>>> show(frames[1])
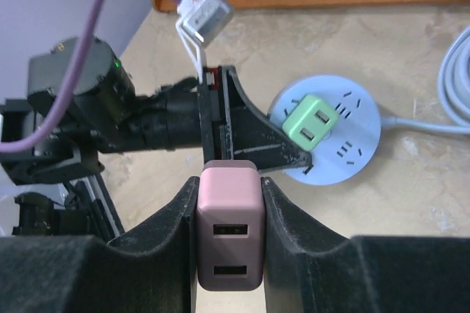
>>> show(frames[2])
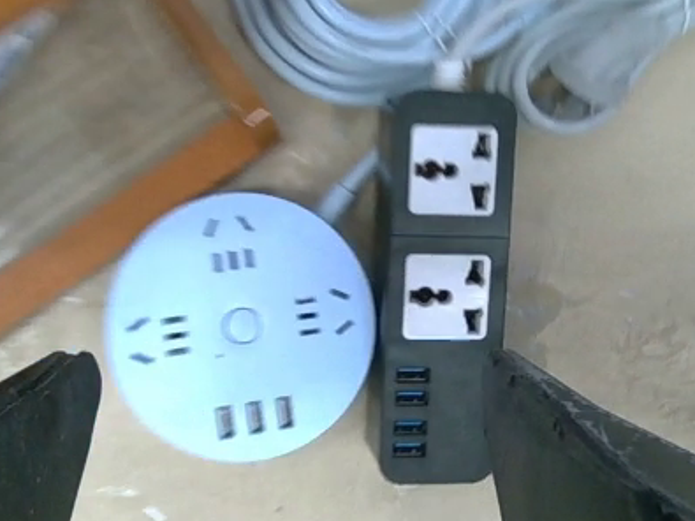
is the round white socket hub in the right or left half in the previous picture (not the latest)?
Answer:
Right
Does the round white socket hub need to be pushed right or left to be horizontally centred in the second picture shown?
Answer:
Right
